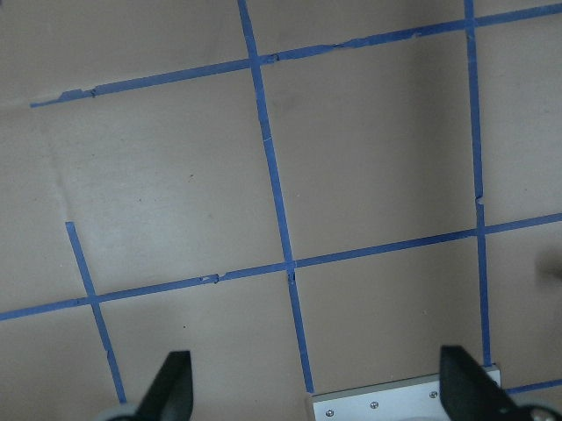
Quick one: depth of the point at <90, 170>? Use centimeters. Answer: Maybe 47.0 cm.
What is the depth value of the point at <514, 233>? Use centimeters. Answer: Depth: 50.8 cm.
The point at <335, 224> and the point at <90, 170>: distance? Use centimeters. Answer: Around 29.4 cm.
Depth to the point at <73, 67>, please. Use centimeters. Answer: Approximately 44.2 cm.
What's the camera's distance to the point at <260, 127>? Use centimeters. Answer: About 46.5 cm.
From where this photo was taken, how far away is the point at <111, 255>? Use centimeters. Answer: That's 49.7 cm.
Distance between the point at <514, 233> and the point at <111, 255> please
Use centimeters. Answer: Roughly 49.7 cm.
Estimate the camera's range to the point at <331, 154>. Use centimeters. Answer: It's 47.6 cm away.
